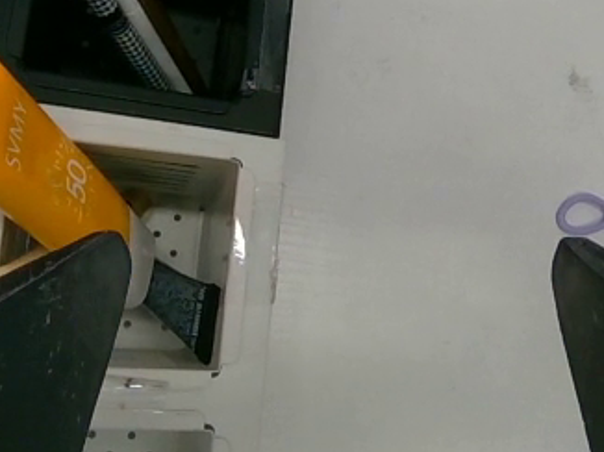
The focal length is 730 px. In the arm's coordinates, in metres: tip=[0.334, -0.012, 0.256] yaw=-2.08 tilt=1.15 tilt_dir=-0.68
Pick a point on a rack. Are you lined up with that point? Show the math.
Rack: at (260, 269)
Spot straight below the gripper: (244, 285)
Error right in the image ≈ 0.006 m
Error up in the image ≈ 0.007 m
Image right, in the arm's axes = (cos(yaw), sin(yaw)) = (cos(-2.08), sin(-2.08)) = (-0.487, -0.873)
Image up, in the arm's axes = (-sin(yaw), cos(yaw)) = (0.873, -0.487)
Move = error right × image right + error up × image up = 0.006 × (-0.487, -0.873) + 0.007 × (0.873, -0.487) = (0.003, -0.009) m
Target = tip + move = (0.334, -0.012) + (0.003, -0.009) = (0.337, -0.021) m
Distance to move = √(0.003² + (-0.009)²) = 0.009 m
Lined up (within 0.02 m)? 0.009 < 0.02, so yes
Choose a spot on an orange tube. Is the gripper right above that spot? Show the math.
Orange tube: at (32, 165)
Spot straight below the gripper: (244, 285)
Error right in the image ≈ -0.069 m
Error up in the image ≈ 0.030 m
Image right, in the arm's axes = (cos(yaw), sin(yaw)) = (cos(-2.08), sin(-2.08)) = (-0.487, -0.873)
Image up, in the arm's axes = (-sin(yaw), cos(yaw)) = (0.873, -0.487)
Move = error right × image right + error up × image up = -0.069 × (-0.487, -0.873) + 0.030 × (0.873, -0.487) = (0.060, 0.046) m
Target = tip + move = (0.334, -0.012) + (0.060, 0.046) = (0.394, 0.034) m
Distance to move = √(0.060² + 0.046²) = 0.076 m
Lined up (within 0.02 m)? 0.076 ≥ 0.02, so no
